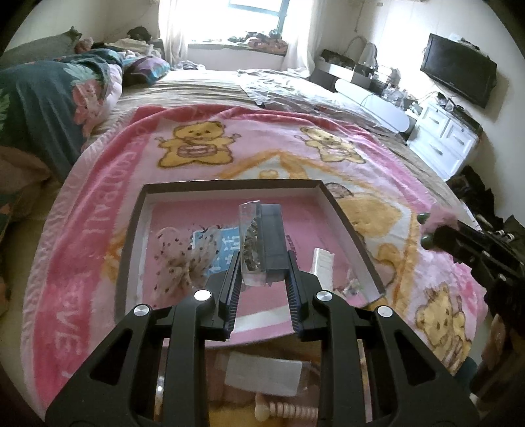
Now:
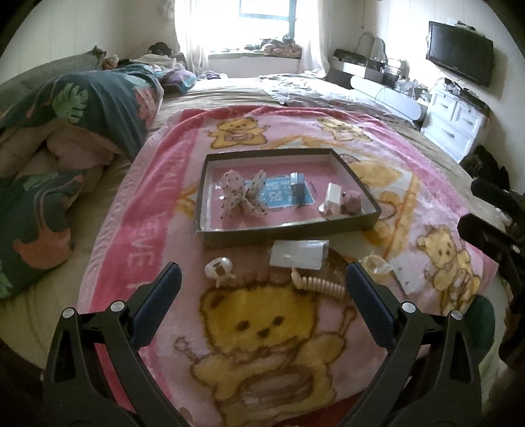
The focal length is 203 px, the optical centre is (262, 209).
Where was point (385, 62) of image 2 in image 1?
[374, 69]
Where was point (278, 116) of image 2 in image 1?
[252, 122]
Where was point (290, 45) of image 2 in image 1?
[277, 40]
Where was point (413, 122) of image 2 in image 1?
[400, 134]
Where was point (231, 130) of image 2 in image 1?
[188, 140]
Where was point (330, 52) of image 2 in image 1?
[317, 52]
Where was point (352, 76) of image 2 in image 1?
[337, 78]
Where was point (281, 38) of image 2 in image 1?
[267, 33]
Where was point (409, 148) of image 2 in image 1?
[405, 173]
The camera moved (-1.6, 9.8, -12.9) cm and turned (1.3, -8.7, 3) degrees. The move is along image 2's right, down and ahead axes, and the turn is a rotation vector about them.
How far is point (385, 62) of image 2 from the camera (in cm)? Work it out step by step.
In image 1: (374, 69)
Lens distortion: too large to triangulate
Depth by eye ≈ 165.1 cm
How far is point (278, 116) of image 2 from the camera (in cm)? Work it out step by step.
In image 1: (252, 122)
Lens distortion: too large to triangulate
Depth by eye ≈ 69.8 cm
